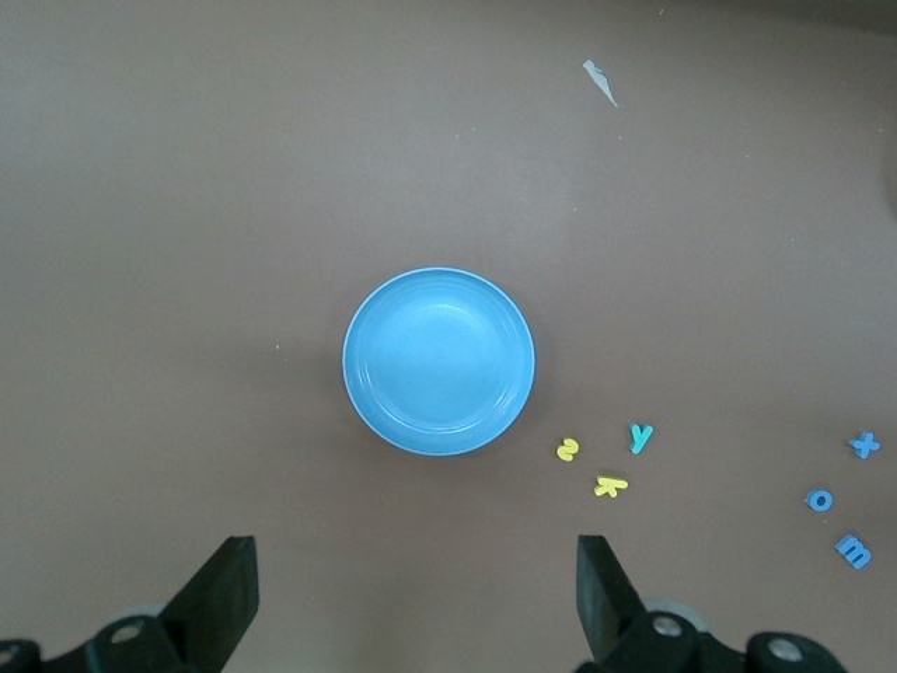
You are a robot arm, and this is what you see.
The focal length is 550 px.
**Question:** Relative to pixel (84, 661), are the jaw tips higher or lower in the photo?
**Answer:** higher

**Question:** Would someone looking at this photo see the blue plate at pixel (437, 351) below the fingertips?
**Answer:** no

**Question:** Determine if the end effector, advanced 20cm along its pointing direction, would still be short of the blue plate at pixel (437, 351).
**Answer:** yes

